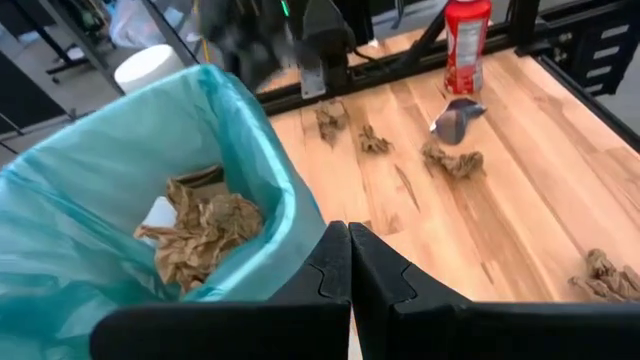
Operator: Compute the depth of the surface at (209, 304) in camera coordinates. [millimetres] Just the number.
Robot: 35
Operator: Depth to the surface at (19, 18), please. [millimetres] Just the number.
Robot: 3397
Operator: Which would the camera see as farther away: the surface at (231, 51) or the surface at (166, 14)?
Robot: surface at (166, 14)
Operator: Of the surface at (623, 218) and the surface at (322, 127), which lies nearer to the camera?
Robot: surface at (623, 218)
